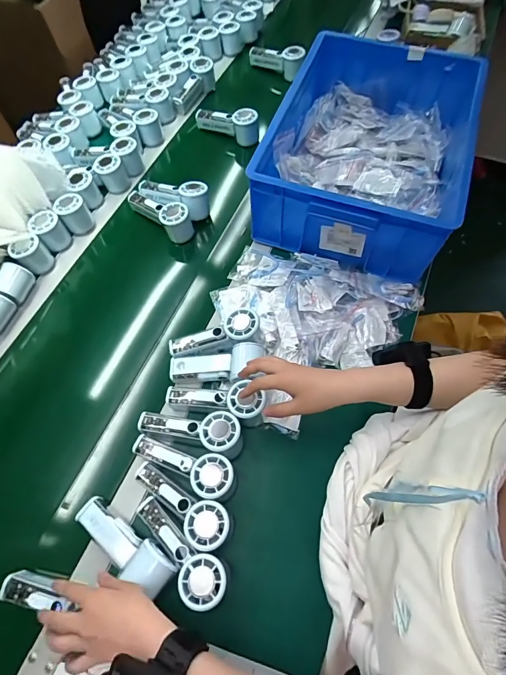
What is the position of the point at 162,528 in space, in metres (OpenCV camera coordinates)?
(-0.118, 0.250, 0.504)

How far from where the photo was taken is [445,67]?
755 millimetres

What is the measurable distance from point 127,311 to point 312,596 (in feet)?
2.618

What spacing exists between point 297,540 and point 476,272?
152.9 cm

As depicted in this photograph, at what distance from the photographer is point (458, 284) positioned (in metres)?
1.646

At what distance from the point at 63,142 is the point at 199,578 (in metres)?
0.880

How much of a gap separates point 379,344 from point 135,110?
0.771 meters

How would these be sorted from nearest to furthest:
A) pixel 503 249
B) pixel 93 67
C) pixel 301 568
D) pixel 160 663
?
pixel 160 663 → pixel 301 568 → pixel 93 67 → pixel 503 249

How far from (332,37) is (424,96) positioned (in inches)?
8.88

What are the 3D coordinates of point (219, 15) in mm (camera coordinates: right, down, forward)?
(-90, -876, 1040)

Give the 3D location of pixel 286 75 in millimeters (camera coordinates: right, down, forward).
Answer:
(87, -677, 990)

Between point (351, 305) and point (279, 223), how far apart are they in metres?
0.209

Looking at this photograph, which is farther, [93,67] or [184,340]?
[93,67]

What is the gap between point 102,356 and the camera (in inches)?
41.30

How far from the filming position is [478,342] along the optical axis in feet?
4.360

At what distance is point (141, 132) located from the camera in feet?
2.798

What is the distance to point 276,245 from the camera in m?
0.757

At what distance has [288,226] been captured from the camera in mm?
729

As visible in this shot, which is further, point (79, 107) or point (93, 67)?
point (93, 67)

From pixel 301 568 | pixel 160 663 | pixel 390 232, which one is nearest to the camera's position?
pixel 160 663

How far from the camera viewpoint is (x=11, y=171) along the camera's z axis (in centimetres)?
67.5

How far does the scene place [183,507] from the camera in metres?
0.510

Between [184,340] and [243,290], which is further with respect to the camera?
[243,290]
